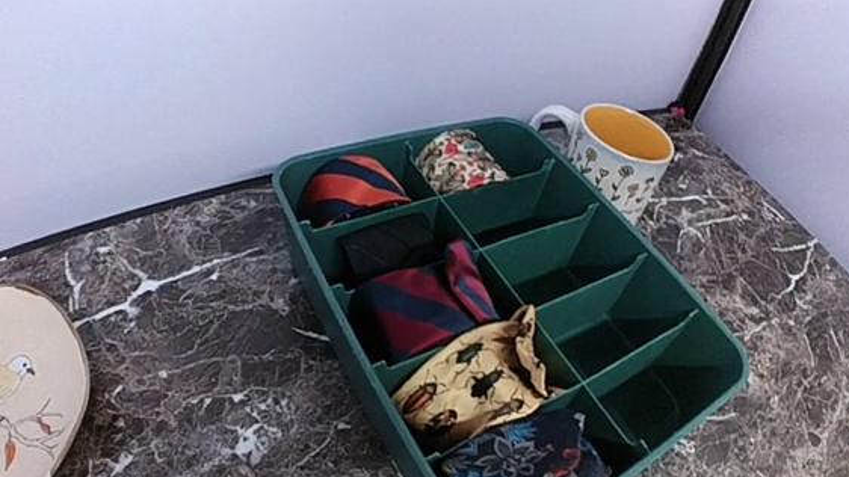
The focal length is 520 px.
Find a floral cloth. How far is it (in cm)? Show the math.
Location: (455, 162)
Edges: (433, 188), (484, 148)
Apparent span = √((484 - 433)² + (188 - 148)²) = 65 px
Actual span ≈ 5.4 cm
Depth = focal length · actual span / apparent span = 520 · 5.4 / 65 = 43.2 cm
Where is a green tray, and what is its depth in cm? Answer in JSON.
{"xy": [620, 301], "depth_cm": 41.3}
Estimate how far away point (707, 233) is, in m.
0.553
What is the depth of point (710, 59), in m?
0.730
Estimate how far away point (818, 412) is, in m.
0.405
